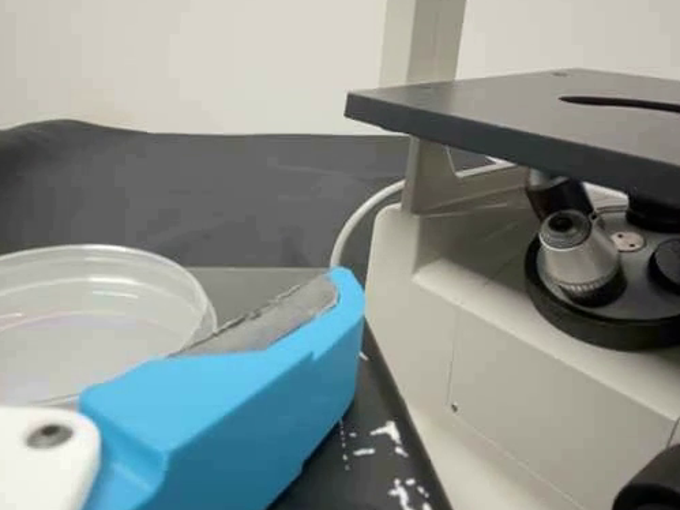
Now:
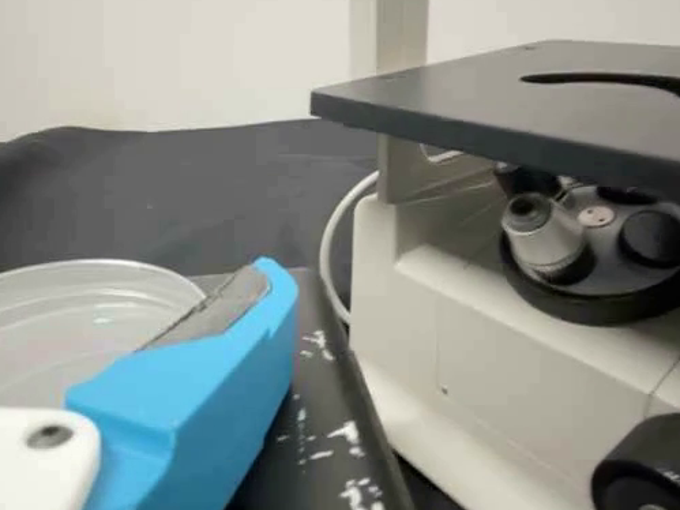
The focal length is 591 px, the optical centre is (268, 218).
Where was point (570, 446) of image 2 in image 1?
[585, 471]
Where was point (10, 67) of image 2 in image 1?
[17, 54]
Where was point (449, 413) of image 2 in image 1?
[457, 431]
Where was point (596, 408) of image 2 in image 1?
[617, 433]
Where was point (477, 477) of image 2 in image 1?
[483, 498]
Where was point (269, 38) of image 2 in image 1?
[280, 50]
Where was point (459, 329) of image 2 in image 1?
[477, 345]
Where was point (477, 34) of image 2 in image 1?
[486, 65]
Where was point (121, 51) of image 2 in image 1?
[132, 49]
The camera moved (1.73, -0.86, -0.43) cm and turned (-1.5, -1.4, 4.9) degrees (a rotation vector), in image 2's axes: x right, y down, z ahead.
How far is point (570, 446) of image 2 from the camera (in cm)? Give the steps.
Match in image 1: (585, 471)
Lens distortion: small
With the camera's turn undone = (585, 471) rotated by (1.5, 1.4, -4.9) degrees = (620, 428)
Parallax in x = 620 - 570 = 50 px
Pixels from centre = 620 - 268 = 352 px
Depth = (focal length * move right - pixels from centre * move ahead) / parallax = (591 * 1.73 - 352 * (-0.43)) / 50 = (1022.43 - (-151.36)) / 50 = 1173.79 / 50 = 23.5 cm
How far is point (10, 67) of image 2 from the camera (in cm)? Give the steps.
Match in image 1: (17, 54)
Lens distortion: small
With the camera's turn undone = (17, 54) rotated by (1.5, 1.4, -4.9) degrees = (18, 60)
Parallax in x = 18 - 10 = 8 px, too small to triangulate
Depth by eye ~ 97.0 cm
